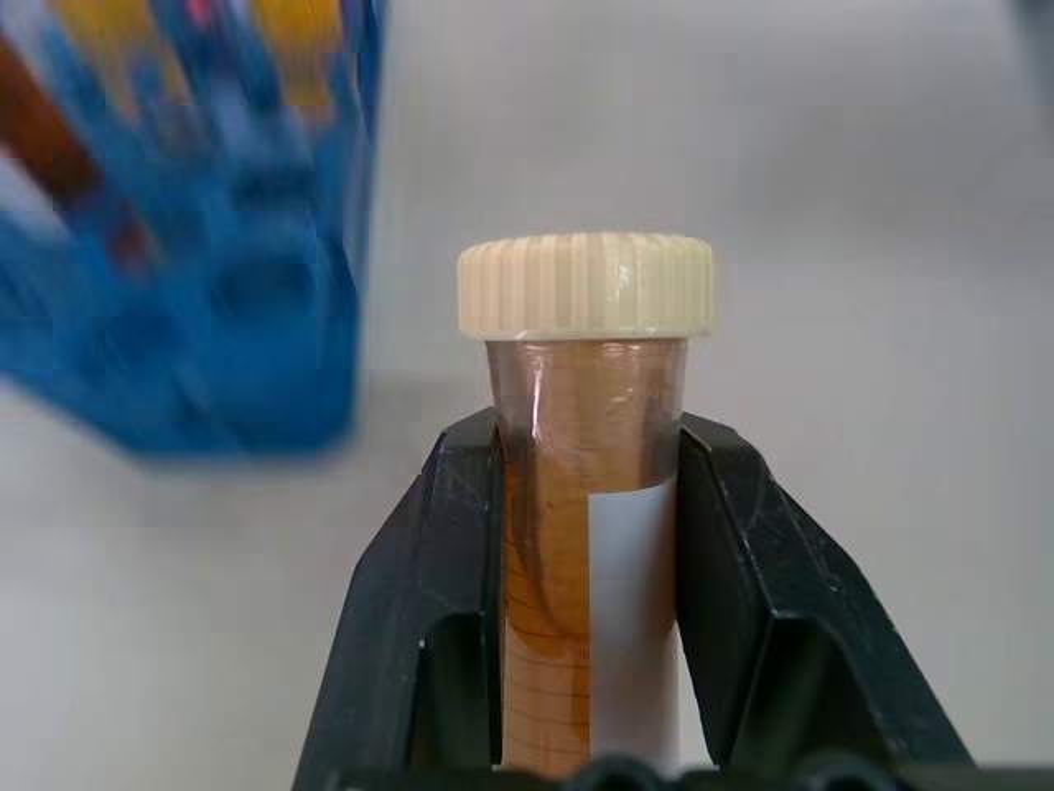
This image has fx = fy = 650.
In the real world, the longest dimension of the cream cap is about 3.1 cm.
The physical width of the cream cap comes out to 1.2 cm.
From where the picture was taken, the cream cap is about 7.4 cm away.
